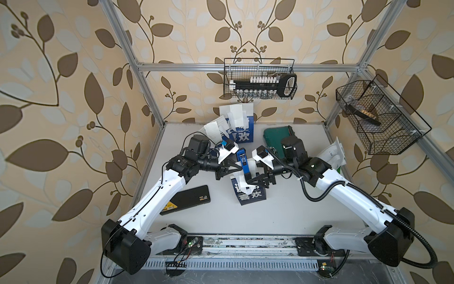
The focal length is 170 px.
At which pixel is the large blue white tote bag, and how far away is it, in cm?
(240, 135), 106.4 cm
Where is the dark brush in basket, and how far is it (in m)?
(366, 114), 0.765 m
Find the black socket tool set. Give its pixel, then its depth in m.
(285, 85), 0.855 m
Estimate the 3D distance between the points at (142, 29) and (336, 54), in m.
0.959
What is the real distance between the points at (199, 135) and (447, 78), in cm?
83.5
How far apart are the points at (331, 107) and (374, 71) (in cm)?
32.9
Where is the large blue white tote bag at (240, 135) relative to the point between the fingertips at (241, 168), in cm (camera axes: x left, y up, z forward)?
-1.1, 14.1, 38.4
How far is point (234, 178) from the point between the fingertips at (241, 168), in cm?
7.6
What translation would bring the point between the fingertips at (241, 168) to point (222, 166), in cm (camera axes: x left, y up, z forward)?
7.1, 1.8, -7.8
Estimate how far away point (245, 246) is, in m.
0.763
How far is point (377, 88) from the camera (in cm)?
79.4
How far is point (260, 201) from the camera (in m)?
0.806
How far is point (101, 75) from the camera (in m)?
0.723
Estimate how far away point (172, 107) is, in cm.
116.7
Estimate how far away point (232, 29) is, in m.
0.812
